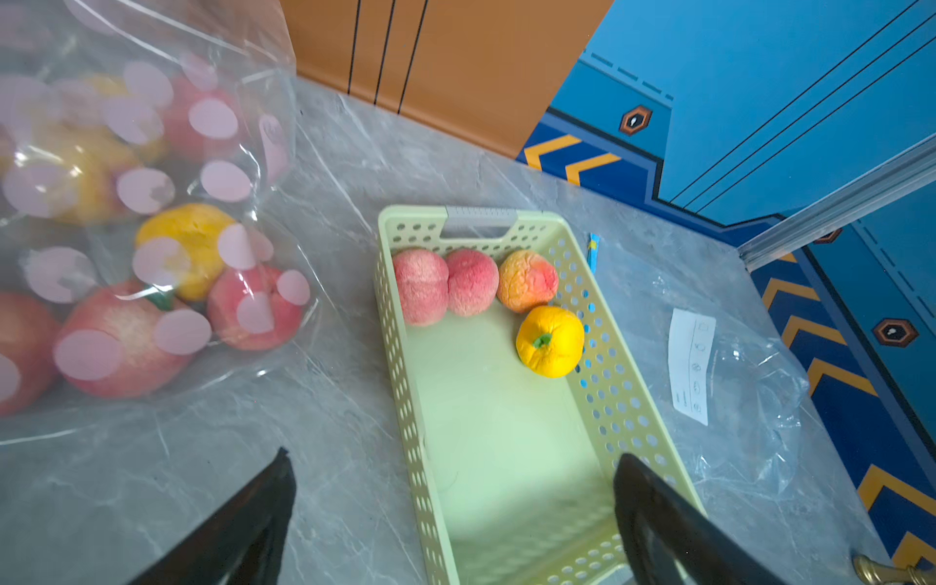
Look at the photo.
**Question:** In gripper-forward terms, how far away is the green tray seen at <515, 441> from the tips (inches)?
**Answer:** 5.9 inches

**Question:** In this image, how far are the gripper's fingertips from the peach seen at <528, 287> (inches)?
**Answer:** 10.0 inches

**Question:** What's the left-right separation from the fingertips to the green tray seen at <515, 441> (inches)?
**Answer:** Right: 2.1 inches

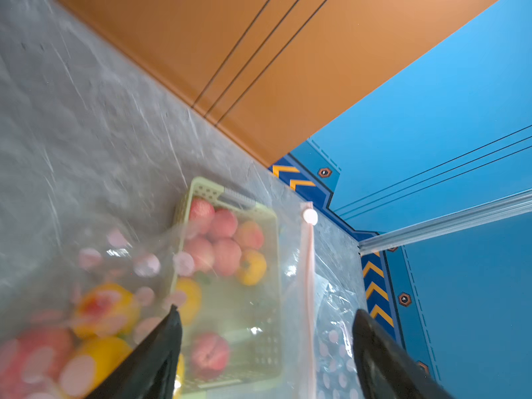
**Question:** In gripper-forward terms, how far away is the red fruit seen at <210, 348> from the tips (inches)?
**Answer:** 5.5 inches

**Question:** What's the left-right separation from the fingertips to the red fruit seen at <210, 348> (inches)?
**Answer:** Left: 3.5 inches

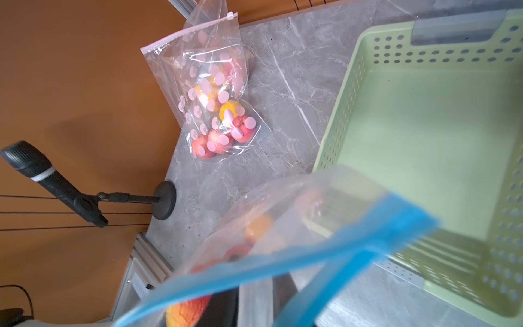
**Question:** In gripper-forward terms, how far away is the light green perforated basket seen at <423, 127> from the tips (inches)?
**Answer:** 8.3 inches

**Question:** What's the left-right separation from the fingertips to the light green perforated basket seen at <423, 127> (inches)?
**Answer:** Right: 10.0 inches

